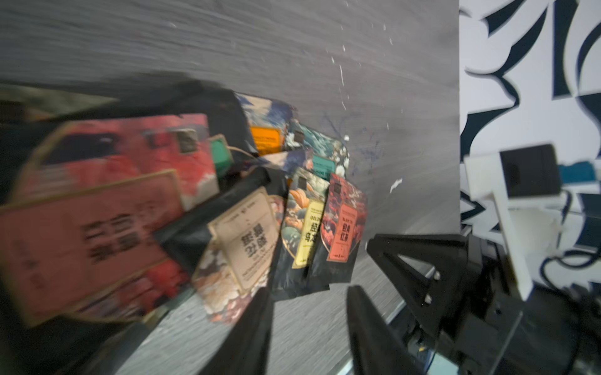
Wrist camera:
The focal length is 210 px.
What distance lies between the yellow-label sachet near column 307, row 230 and the tips of the gripper (cm)? No need to be exact.
=> around 6 cm
